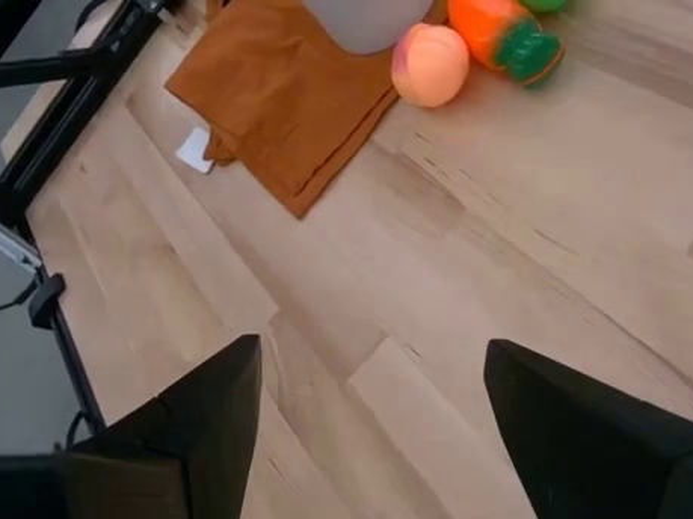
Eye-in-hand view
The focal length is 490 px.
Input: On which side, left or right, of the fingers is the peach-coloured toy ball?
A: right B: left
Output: A
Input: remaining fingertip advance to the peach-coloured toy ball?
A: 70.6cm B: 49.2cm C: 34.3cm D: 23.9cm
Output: D
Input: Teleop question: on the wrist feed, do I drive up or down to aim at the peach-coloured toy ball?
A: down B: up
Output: B
